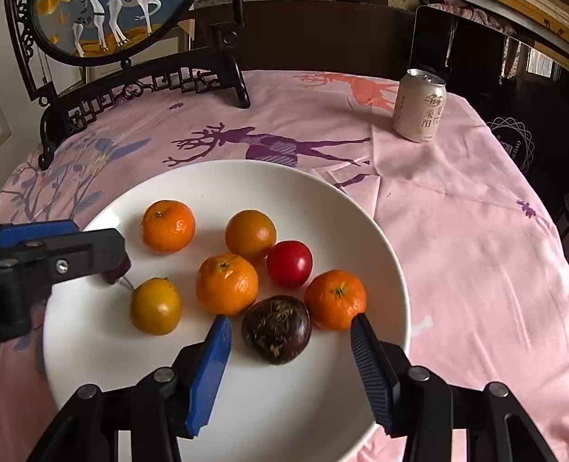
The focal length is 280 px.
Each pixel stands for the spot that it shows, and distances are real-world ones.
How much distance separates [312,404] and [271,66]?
3.631ft

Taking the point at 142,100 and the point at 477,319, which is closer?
the point at 477,319

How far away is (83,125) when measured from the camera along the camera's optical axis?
39.7 cm

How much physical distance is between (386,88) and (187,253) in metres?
0.465

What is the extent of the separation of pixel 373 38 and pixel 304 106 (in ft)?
2.323

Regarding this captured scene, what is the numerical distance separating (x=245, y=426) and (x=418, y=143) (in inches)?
14.17

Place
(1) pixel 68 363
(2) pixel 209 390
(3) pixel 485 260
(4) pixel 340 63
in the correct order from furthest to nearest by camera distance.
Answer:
(4) pixel 340 63 > (3) pixel 485 260 > (1) pixel 68 363 > (2) pixel 209 390

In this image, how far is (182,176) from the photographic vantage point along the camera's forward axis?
0.237m

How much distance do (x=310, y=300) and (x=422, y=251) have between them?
0.114 m

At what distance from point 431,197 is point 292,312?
0.614 feet

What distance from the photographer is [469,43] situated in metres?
1.710

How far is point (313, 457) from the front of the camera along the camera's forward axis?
106 millimetres

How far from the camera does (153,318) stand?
149mm

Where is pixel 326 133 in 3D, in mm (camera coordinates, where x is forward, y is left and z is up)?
(335, -51, 123)

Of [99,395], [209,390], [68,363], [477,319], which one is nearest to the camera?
[99,395]

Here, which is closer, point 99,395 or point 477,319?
point 99,395

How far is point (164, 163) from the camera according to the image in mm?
297

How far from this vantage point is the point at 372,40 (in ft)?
2.641

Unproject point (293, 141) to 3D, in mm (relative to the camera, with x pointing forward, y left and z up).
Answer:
(321, -11, 106)

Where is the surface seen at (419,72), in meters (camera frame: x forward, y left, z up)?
(0.299, -0.174, 0.212)

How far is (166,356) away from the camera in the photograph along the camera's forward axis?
0.526 feet

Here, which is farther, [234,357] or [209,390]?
[234,357]

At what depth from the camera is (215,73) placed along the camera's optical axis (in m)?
0.423
